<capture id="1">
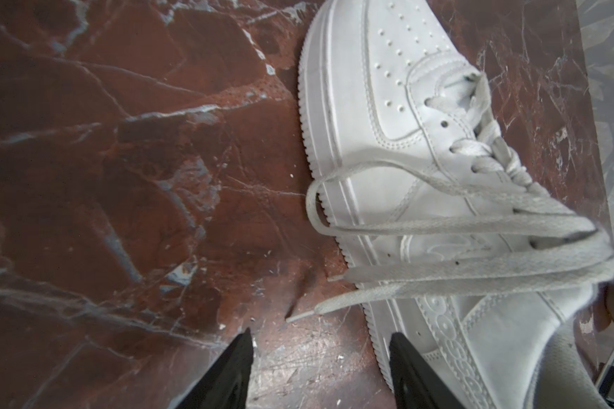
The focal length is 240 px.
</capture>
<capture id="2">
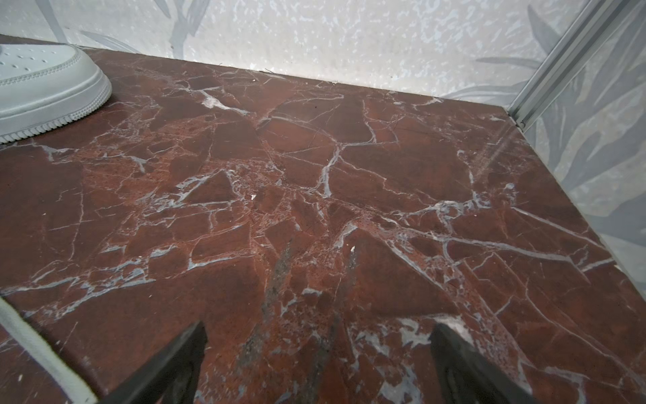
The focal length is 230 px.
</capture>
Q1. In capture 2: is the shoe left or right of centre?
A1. left

